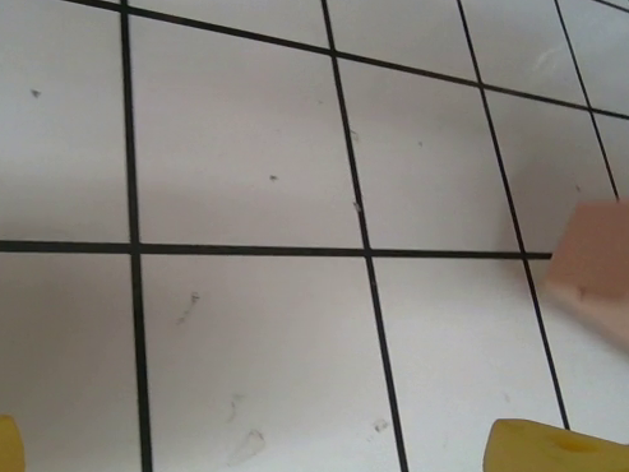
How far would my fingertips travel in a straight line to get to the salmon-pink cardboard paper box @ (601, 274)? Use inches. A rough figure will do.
about 7 in

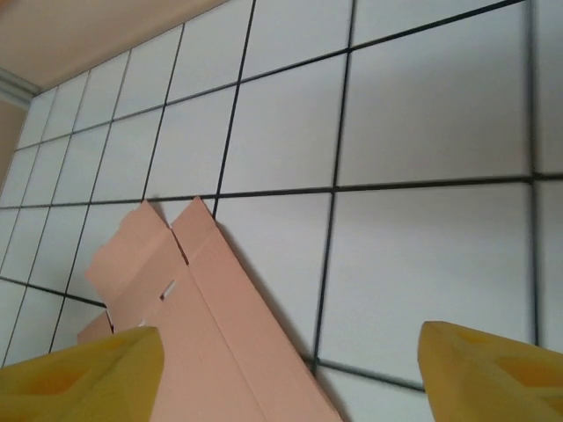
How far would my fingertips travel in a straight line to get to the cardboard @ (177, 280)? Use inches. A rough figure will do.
about 8 in

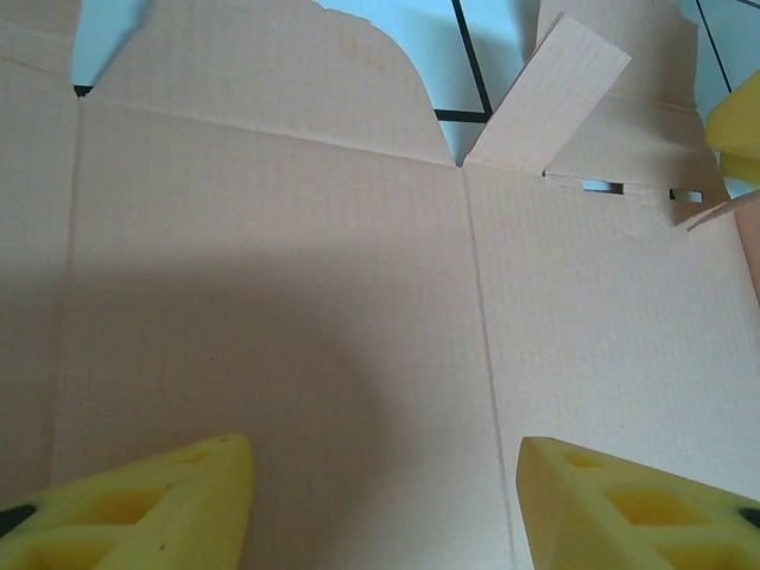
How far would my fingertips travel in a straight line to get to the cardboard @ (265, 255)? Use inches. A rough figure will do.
about 2 in

